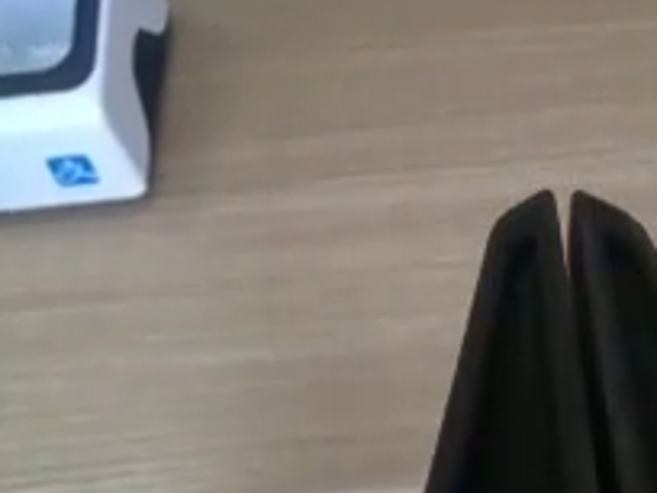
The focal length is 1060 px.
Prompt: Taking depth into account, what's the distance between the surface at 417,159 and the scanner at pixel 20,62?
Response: 156 millimetres.

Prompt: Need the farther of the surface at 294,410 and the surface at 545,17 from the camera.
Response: The surface at 545,17.

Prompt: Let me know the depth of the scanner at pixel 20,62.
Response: 422 millimetres.

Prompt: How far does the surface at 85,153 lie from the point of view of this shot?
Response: 427 millimetres.

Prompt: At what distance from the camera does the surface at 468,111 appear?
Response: 441 millimetres.

